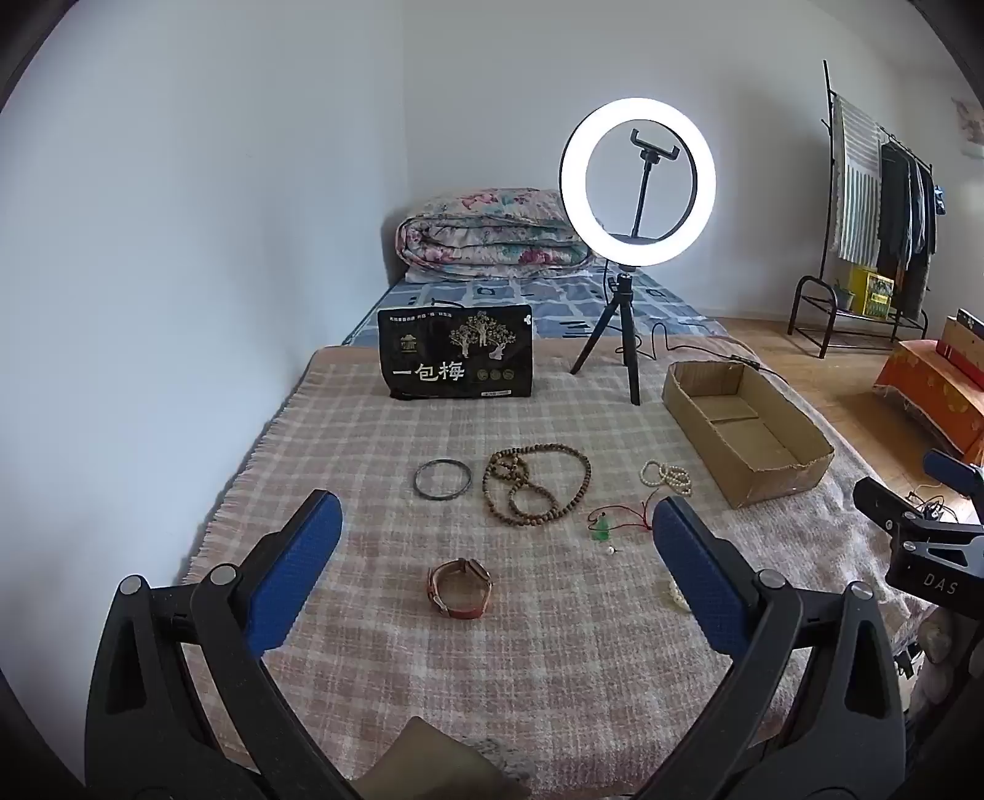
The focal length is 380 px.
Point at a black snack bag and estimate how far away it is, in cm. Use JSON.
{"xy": [442, 351], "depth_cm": 57.2}
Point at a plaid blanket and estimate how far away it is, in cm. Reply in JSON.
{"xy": [582, 665], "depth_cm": 23.9}
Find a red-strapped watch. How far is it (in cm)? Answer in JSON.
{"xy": [466, 565], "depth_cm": 31.9}
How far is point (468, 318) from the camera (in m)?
0.551
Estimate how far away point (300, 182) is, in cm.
60.6
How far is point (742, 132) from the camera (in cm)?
135.0
